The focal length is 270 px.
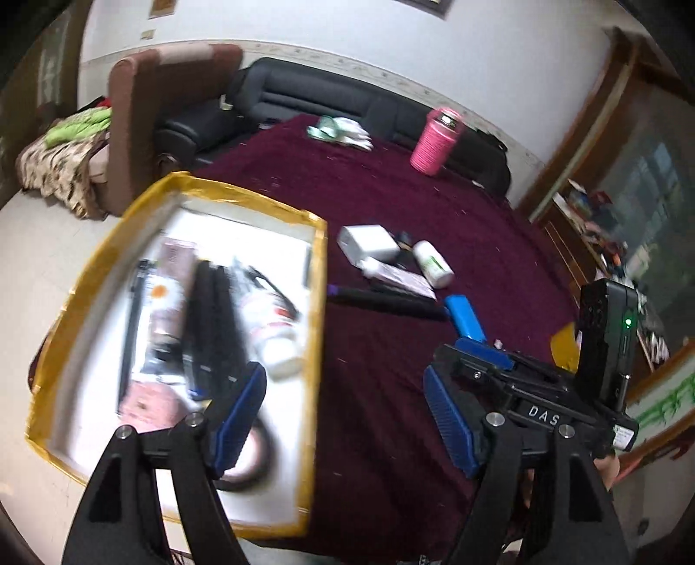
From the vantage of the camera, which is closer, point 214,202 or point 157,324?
point 157,324

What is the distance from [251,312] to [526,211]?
1968 mm

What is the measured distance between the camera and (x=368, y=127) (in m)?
1.315

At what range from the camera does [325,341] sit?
0.777 feet

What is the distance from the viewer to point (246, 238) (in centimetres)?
27.2

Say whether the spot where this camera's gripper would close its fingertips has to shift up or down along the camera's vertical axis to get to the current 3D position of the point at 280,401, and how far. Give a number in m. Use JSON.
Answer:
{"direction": "down", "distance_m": 0.044}

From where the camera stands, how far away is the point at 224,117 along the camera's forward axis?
1104mm

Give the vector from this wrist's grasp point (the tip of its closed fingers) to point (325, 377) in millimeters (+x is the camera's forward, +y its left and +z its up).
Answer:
(81, 16, -34)

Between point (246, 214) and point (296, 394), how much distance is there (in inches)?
7.79

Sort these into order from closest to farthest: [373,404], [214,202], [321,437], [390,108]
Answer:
[321,437], [373,404], [214,202], [390,108]

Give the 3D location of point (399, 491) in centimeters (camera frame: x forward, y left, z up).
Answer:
(16.6, -4.3, -15.6)

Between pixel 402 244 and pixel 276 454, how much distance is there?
0.290 m

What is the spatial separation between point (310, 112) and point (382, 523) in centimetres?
166.2

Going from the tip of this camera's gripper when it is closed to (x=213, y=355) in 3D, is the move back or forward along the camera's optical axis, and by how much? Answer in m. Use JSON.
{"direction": "forward", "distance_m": 0.031}

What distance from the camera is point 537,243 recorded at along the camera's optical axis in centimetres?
63.4

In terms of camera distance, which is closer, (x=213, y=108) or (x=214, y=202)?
(x=214, y=202)

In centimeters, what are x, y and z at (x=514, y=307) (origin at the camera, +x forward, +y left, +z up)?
(39.3, -28.9, -2.3)

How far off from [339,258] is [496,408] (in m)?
0.237

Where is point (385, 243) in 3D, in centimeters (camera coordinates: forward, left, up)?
(32.0, -4.9, 6.2)

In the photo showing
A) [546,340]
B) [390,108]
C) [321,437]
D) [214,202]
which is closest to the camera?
[321,437]

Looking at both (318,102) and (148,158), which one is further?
(318,102)

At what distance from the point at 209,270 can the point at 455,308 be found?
27.5 cm

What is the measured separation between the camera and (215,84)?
1085 mm

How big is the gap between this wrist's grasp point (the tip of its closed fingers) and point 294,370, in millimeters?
79

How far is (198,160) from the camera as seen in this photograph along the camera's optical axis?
992 mm

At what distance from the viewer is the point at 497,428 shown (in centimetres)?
6.5

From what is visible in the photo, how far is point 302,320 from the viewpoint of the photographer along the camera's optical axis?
0.768 feet
